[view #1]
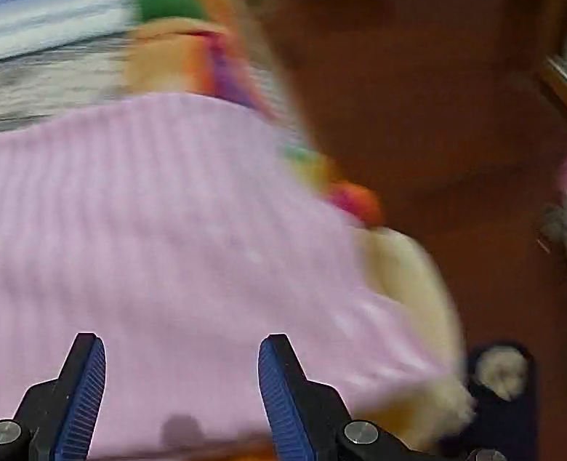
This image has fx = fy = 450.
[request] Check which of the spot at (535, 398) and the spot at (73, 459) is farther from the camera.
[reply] spot at (535, 398)
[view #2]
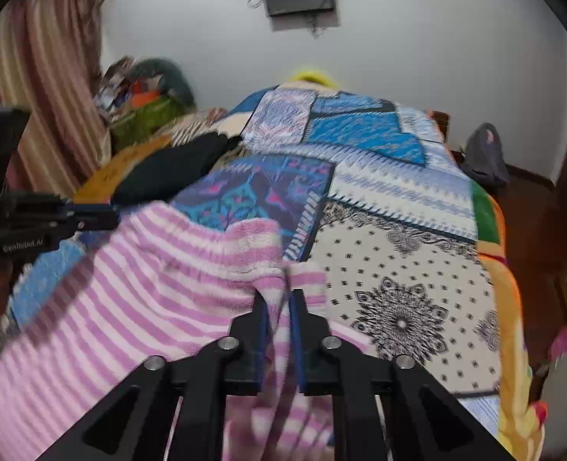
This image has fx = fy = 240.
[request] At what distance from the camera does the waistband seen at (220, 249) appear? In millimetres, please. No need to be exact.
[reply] 146
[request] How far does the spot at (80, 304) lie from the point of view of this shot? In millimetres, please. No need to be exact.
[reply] 135
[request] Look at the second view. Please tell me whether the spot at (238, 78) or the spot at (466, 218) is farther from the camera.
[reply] spot at (238, 78)
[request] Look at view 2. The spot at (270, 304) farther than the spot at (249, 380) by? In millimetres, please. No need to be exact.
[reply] 46
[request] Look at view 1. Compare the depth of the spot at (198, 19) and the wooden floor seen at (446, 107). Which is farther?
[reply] wooden floor seen at (446, 107)
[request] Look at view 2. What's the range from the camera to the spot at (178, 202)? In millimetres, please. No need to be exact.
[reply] 308
